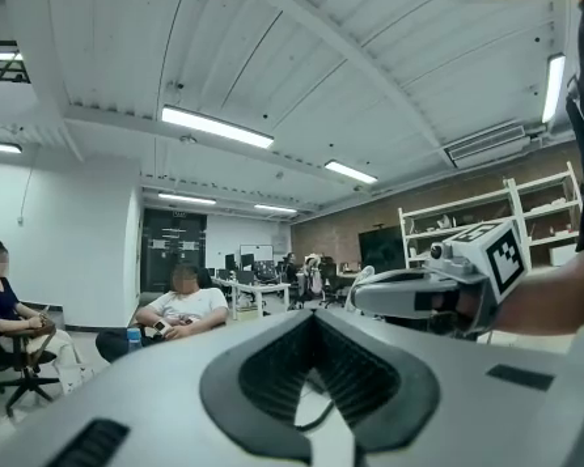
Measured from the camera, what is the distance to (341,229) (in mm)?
5086

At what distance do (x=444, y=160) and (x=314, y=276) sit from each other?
339.5cm

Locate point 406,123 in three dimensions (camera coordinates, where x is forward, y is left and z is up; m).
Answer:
(2.260, -1.602, 1.548)

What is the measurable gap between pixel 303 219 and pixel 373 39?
4.39 meters

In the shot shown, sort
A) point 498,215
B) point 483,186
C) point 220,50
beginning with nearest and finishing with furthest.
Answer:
point 220,50, point 498,215, point 483,186

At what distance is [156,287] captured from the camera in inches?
165.47

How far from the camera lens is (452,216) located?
2913mm

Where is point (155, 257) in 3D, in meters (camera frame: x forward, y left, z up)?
(4.211, 3.183, -0.589)

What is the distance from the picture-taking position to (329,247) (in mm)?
5166

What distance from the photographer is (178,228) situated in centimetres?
443.3

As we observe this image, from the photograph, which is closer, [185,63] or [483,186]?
[185,63]

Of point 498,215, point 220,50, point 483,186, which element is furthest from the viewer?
point 483,186

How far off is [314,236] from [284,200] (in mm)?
1241

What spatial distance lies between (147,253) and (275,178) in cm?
344.3

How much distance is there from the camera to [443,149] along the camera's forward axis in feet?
8.33

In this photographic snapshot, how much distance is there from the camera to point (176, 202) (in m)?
4.29

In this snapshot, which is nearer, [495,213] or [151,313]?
[151,313]

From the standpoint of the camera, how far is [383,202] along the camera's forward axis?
4367mm

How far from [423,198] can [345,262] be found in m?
2.45

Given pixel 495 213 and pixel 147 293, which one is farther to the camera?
pixel 147 293

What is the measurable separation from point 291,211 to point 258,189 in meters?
0.95

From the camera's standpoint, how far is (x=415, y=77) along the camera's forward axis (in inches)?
58.40

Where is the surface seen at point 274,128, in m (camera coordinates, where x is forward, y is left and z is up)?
(2.486, 0.264, 1.424)
